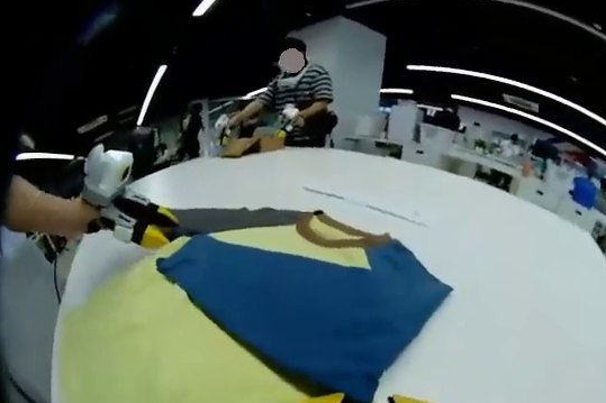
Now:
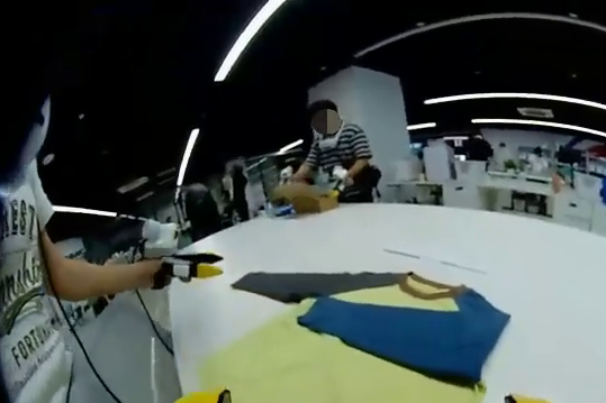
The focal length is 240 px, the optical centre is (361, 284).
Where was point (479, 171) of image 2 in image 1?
[446, 140]
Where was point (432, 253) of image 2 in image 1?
[361, 196]
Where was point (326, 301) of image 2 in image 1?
[201, 240]
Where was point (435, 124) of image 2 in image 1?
[412, 91]
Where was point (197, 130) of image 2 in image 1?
[164, 67]
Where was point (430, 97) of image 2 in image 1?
[413, 63]
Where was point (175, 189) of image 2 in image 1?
[135, 128]
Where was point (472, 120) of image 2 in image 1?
[452, 95]
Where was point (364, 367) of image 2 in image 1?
[199, 341]
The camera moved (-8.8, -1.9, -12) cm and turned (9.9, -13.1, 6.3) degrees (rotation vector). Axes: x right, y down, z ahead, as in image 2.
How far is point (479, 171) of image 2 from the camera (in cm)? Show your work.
In image 1: (446, 140)
Lens distortion: too large to triangulate
Estimated depth ≈ 200.4 cm
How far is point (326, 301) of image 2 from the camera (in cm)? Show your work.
In image 1: (201, 240)
Lens distortion: too large to triangulate
Estimated depth ≈ 43.5 cm
